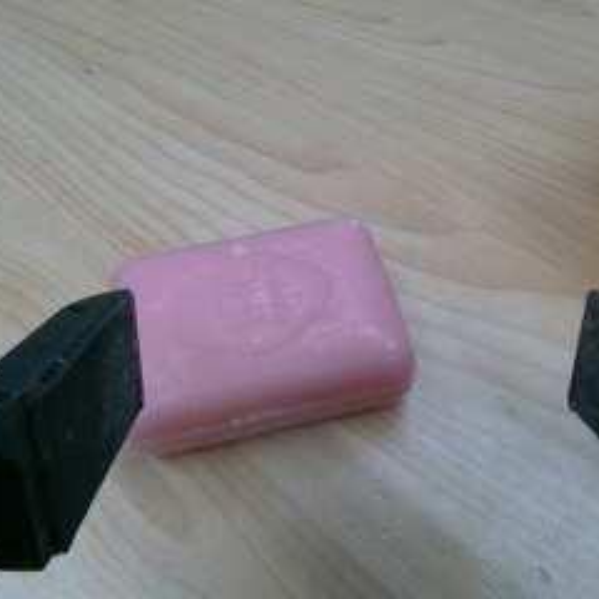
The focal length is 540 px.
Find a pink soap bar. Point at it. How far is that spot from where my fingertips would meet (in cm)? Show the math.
Where the fingertips would meet: at (353, 341), depth ~ 11.2 cm
Pink soap bar: at (278, 343), depth ~ 13.4 cm
Forward = object depth - fingertip depth = 13.4 - 11.2 = 2.2 cm
Right of the fingertips ~ -1.7 cm
Down from the fingertips ~ 0.2 cm
Distance = sqrt(forward**2 + right**2 + down**2) = sqrt(2.2**2 + (-1.7)**2 + 0.2**2) = 2.8 cm
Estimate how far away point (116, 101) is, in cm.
23.9
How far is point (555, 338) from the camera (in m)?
0.16
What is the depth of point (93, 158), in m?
0.22
